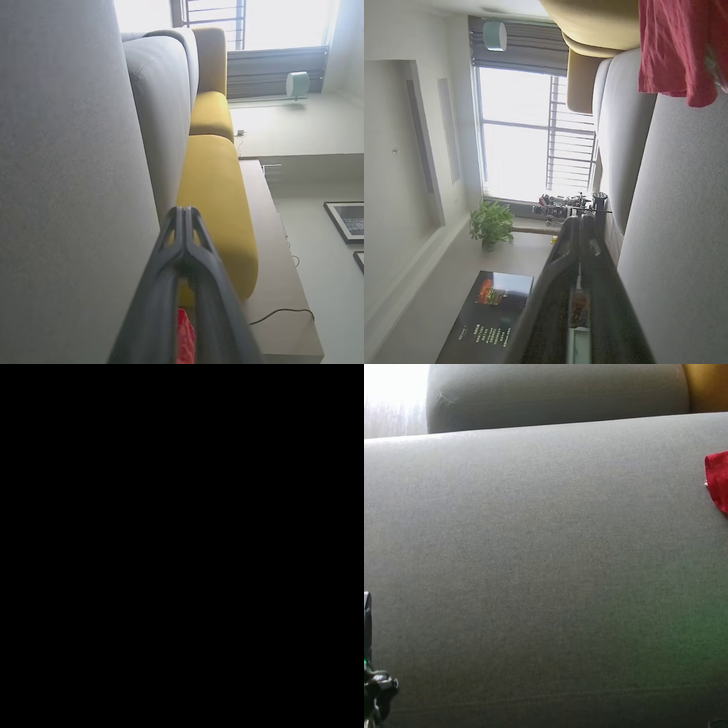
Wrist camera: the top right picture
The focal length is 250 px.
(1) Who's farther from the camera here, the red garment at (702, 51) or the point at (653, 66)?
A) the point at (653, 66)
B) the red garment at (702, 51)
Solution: A
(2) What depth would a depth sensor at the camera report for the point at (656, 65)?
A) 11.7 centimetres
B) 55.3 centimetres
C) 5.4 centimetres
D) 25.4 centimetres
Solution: D
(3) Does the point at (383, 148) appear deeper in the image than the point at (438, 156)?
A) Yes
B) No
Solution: B
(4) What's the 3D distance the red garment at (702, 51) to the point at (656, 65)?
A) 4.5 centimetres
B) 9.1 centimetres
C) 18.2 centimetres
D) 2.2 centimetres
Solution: B
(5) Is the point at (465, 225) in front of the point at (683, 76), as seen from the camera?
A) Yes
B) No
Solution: B
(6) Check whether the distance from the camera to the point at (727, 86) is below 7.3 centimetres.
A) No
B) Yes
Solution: A
